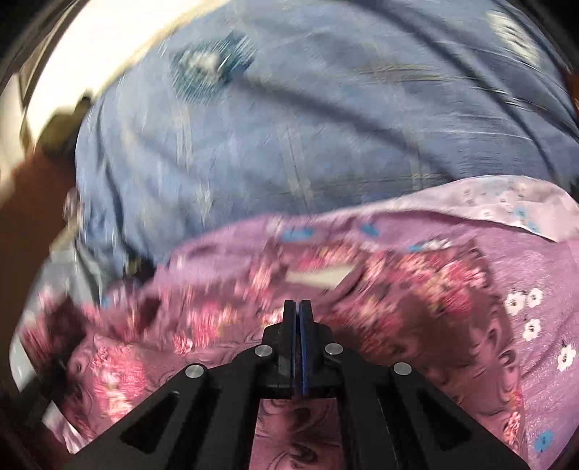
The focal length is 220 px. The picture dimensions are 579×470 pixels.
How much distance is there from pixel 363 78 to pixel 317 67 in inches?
2.50

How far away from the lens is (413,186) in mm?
254

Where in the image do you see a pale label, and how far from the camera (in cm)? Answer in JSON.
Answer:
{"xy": [318, 277], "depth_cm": 21.5}

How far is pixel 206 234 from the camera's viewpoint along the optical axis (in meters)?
0.336

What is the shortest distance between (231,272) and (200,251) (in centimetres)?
9.2

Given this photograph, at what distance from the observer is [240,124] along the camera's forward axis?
28.1 cm

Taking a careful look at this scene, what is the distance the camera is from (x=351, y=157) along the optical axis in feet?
0.863

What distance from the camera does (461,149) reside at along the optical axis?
0.212m

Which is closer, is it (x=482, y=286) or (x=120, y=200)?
(x=482, y=286)

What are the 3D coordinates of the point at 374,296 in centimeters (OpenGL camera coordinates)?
(6.8, -4.2, -17.4)

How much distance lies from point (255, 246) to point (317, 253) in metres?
0.088

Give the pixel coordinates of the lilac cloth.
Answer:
[536,325]

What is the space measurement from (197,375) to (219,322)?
0.157 m

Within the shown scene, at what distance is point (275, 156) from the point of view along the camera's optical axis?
0.286 metres

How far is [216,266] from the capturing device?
28.3 centimetres

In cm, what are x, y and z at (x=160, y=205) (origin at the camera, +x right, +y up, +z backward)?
(-24.5, 7.4, -35.4)

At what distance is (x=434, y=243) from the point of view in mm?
190

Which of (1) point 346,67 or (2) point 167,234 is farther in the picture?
(2) point 167,234
